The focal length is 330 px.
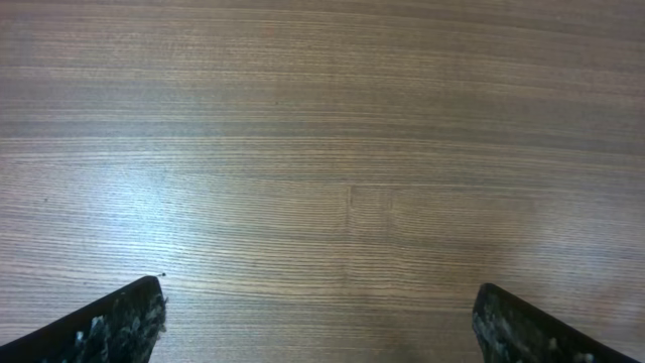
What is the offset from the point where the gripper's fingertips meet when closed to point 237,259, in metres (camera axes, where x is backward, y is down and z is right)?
(-0.177, 0.031, -0.071)

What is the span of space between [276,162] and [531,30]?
30.8cm

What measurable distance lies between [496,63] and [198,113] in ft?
0.995

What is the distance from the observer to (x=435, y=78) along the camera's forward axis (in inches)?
12.86

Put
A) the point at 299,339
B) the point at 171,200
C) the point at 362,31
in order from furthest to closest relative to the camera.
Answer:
the point at 362,31
the point at 171,200
the point at 299,339

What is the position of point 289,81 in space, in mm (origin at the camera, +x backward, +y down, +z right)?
(-317, -98, -32)

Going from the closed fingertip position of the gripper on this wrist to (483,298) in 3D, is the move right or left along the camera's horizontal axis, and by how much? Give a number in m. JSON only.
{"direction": "right", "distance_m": 0.046}

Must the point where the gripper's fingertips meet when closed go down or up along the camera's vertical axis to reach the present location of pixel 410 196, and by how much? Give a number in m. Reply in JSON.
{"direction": "up", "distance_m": 0.021}

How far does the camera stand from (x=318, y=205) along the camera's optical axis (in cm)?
28.8

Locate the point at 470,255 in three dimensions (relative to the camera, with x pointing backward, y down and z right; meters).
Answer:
(-0.284, 0.064, 0.128)

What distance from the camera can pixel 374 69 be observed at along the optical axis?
0.325 m

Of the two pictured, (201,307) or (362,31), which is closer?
(201,307)

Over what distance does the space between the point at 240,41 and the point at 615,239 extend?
0.400 m

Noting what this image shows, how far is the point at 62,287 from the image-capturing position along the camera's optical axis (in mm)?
260

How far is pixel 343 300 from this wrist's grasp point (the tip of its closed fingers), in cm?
18.6

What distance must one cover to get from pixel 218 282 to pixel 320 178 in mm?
123

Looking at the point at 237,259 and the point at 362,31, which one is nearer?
the point at 237,259

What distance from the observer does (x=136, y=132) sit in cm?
29.5

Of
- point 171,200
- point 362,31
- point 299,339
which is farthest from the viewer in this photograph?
point 362,31

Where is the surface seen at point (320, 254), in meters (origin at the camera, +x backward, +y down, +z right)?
(-0.277, 0.061, -0.002)

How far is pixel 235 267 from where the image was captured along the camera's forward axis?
0.888 ft

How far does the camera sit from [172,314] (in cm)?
25.9

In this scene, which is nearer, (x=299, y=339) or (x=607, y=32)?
(x=299, y=339)

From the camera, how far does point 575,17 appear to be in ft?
1.166

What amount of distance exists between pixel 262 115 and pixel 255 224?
0.334 ft

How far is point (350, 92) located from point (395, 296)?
19.2cm

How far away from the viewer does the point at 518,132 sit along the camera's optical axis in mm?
317
